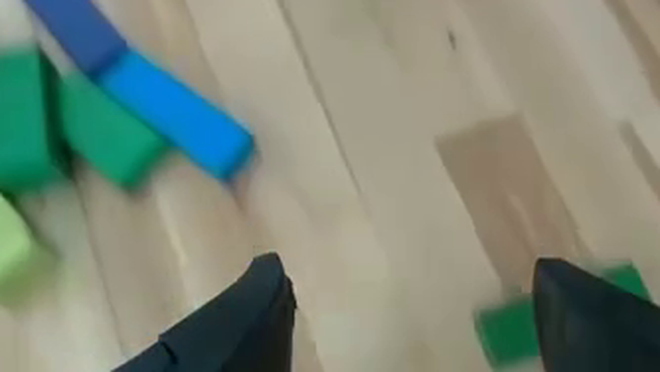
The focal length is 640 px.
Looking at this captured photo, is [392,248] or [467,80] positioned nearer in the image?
[392,248]

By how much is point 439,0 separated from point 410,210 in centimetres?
12.0

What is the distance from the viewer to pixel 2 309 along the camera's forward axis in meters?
0.281

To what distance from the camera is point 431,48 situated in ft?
1.078

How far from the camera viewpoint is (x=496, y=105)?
317 millimetres

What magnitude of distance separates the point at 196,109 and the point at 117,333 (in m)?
0.105

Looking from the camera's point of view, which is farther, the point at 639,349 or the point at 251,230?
the point at 251,230

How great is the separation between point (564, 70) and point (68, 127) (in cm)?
24.4

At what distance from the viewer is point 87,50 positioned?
1.015 ft

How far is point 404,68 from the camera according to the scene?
32.4 cm

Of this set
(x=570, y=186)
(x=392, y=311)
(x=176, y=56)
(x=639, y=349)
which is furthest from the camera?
(x=176, y=56)

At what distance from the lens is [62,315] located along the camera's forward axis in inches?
11.03

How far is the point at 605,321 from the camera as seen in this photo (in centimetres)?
8.0

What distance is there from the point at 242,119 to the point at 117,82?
60mm

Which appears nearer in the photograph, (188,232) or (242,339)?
(242,339)

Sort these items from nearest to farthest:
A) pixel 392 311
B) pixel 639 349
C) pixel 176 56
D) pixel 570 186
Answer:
1. pixel 639 349
2. pixel 392 311
3. pixel 570 186
4. pixel 176 56

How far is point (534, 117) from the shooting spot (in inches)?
12.42

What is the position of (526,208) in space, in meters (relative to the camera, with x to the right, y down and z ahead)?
(0.093, 0.011, 0.299)

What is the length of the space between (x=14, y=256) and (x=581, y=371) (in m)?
0.236

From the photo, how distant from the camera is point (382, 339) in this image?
0.278 m

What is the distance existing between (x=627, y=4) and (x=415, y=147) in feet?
0.481

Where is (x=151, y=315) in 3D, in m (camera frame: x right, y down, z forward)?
(-0.077, 0.056, 0.281)

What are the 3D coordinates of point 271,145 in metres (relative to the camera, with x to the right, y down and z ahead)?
(-0.028, -0.019, 0.309)
